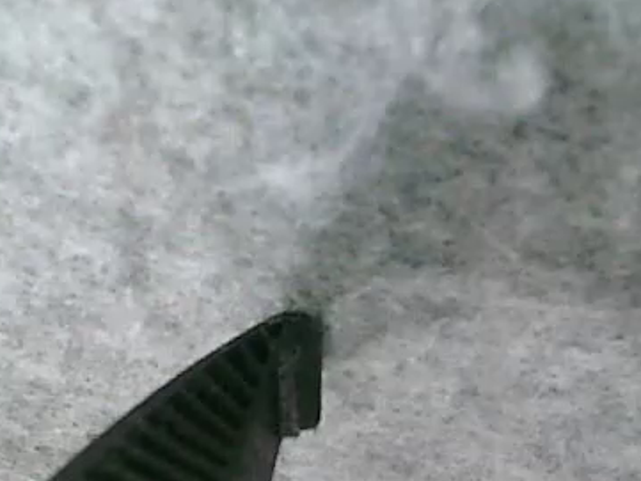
**Question:** Tell me how far into the scene pixel x=325, y=416 sits, measured from the camera. I need it in centimeters. Roughly is fine. Spell it out.
**Answer:** Fourteen centimetres.

**Question:** Tell me how far into the scene pixel x=405, y=267 sits, measured from the camera. I need it in centimeters. Roughly is fine. Spell it out.
**Answer:** Twelve centimetres.

**Question:** Tell me how far into the scene pixel x=618, y=39 sits, measured from the camera. I need it in centimeters. Roughly is fine. Spell it out.
**Answer:** Nine centimetres.

**Question:** Tell me how far into the scene pixel x=329, y=306 sits, measured from the camera. I need it in centimeters. Roughly is fine. Spell it out.
**Answer:** Twelve centimetres.

